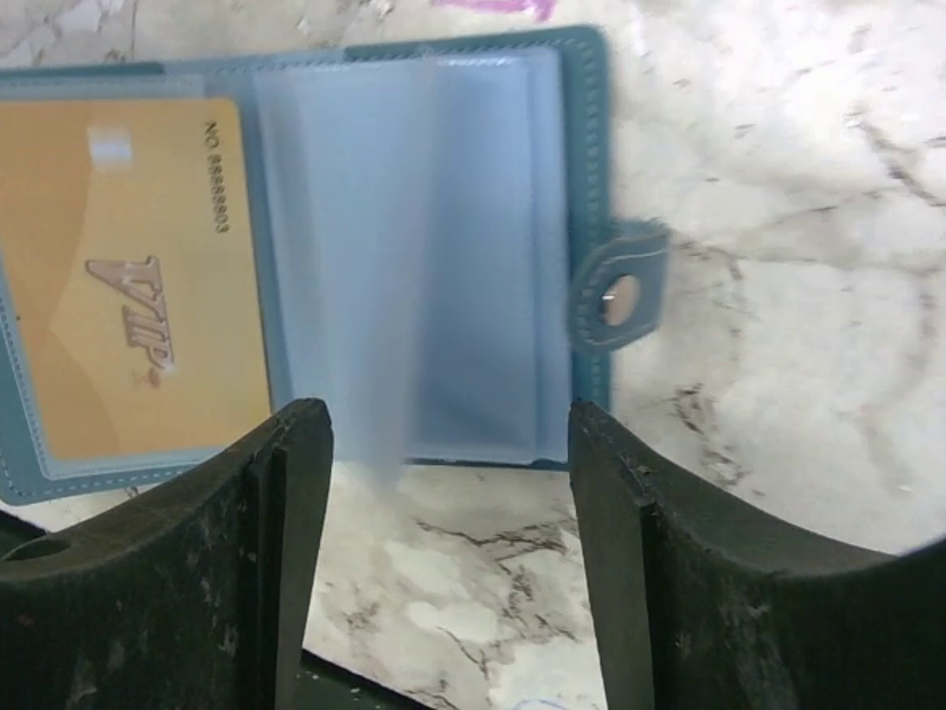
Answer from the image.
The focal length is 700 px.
Does the width of the gold card exceed 4 in? True or false?
Answer:
false
What is the true length of the gold card, not its size in pixels?
Answer:
Approximately 3.3 in.
How far is it from the card holder located at <417, 163> over to the gold card located at <113, 174>?
Answer:
Looks like 2.6 in.
